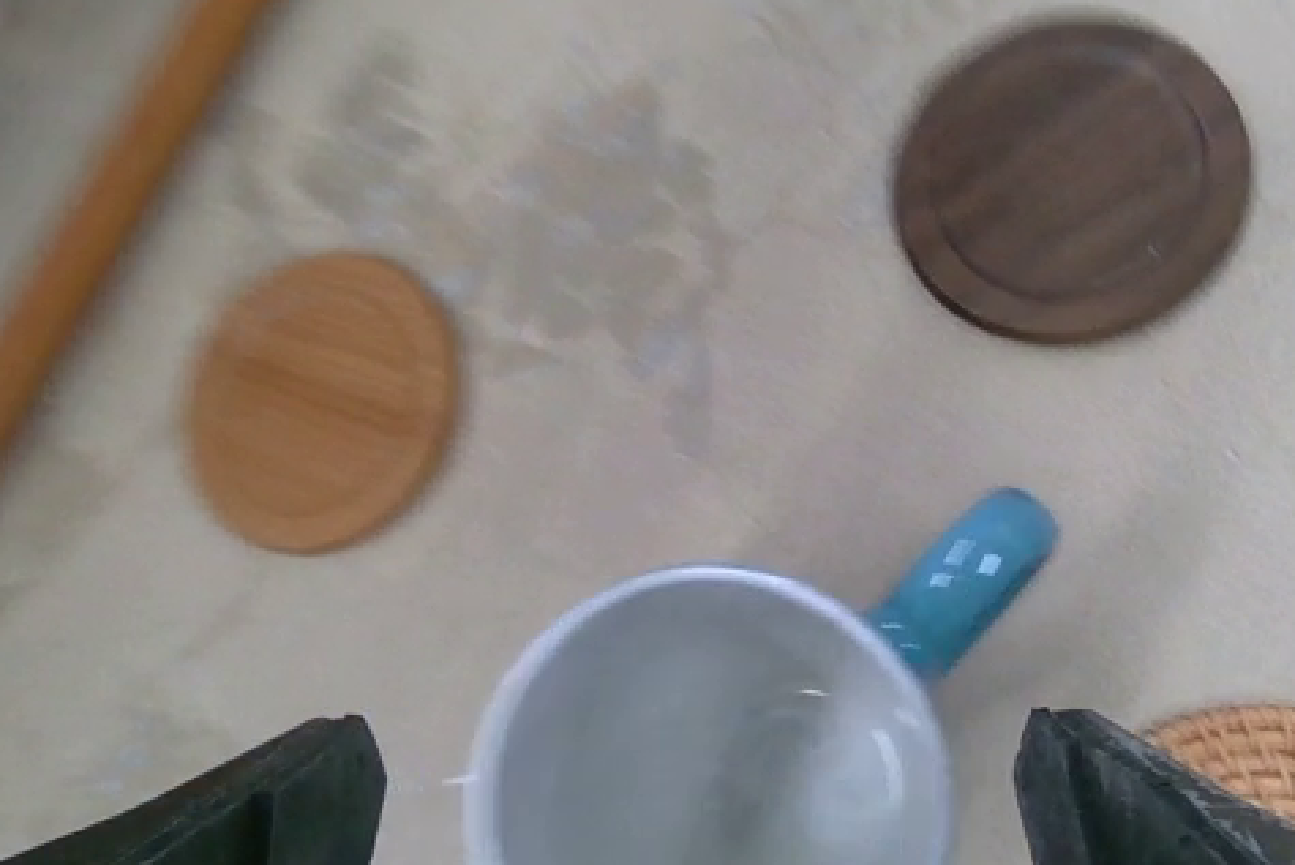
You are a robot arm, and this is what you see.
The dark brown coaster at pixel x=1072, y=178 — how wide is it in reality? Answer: 8.8 centimeters
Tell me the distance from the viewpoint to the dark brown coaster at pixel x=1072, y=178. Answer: 30.0 centimeters
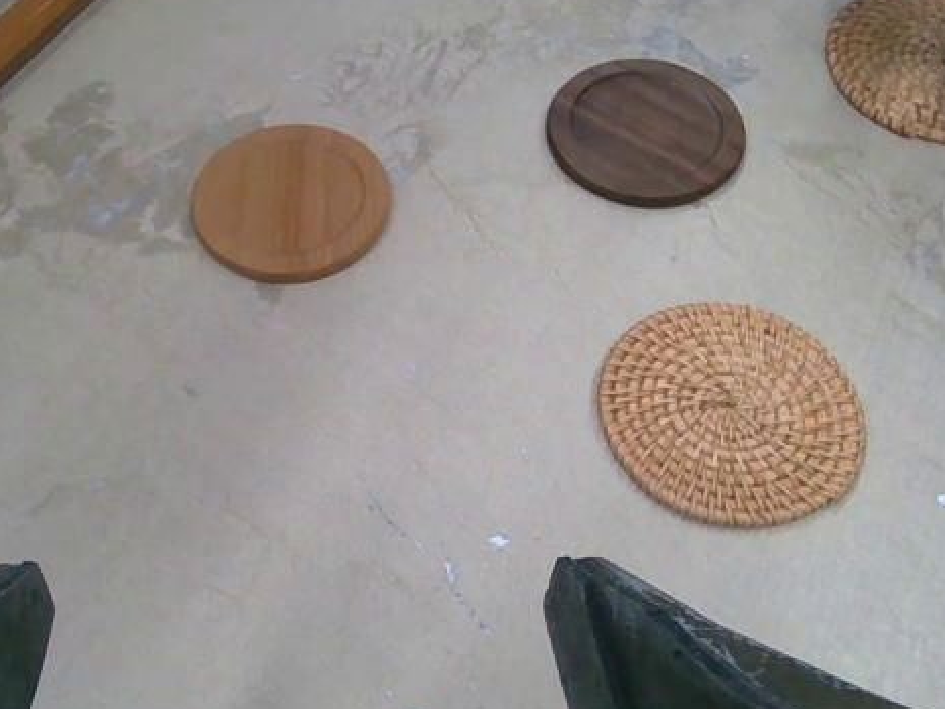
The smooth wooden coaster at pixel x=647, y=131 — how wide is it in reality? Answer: 9.0 centimeters
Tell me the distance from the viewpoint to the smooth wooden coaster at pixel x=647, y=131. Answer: 40.1 centimeters
